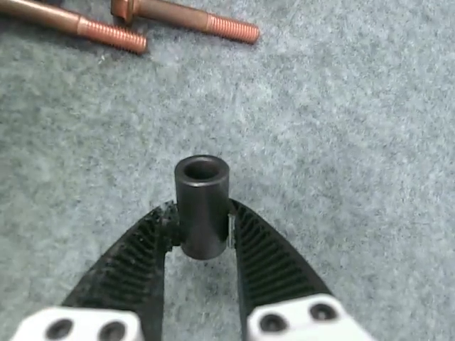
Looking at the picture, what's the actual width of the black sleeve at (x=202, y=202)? Maybe 21 millimeters.
